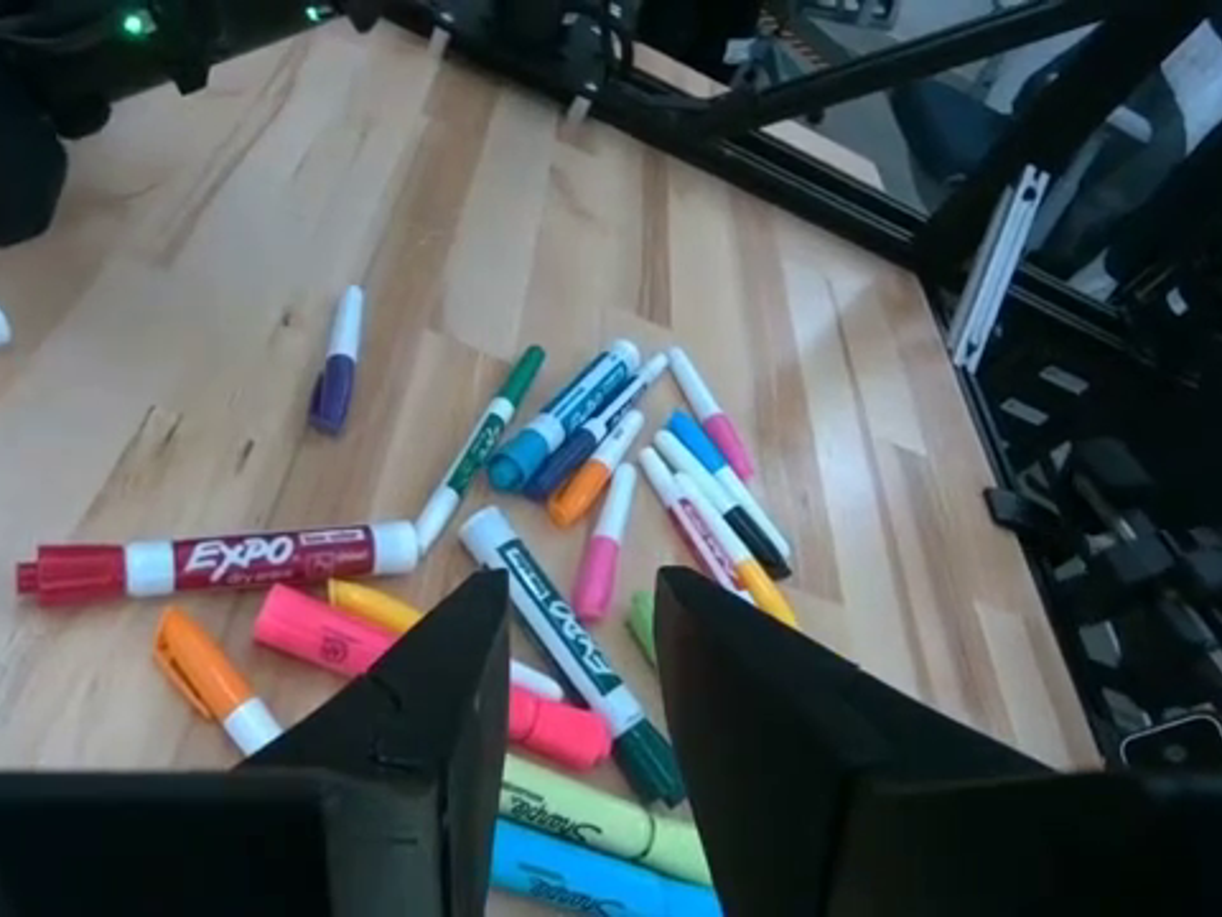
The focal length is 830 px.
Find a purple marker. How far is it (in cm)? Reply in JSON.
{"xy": [337, 380], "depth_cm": 33.0}
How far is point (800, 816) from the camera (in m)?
0.066
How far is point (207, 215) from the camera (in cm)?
37.5
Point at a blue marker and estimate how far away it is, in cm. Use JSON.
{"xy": [591, 390], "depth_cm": 38.1}
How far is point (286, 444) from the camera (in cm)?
31.4
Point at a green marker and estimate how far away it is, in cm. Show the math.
Position in the image: (642, 752)
Edge pixels: (476, 512), (676, 804)
Apparent size = sqrt((676 - 476)^2 + (804 - 512)^2) = 354 px
True size ≈ 12.3 cm
Depth = focal length * true size / apparent size = 830 * 12.3 / 354 = 28.8 cm
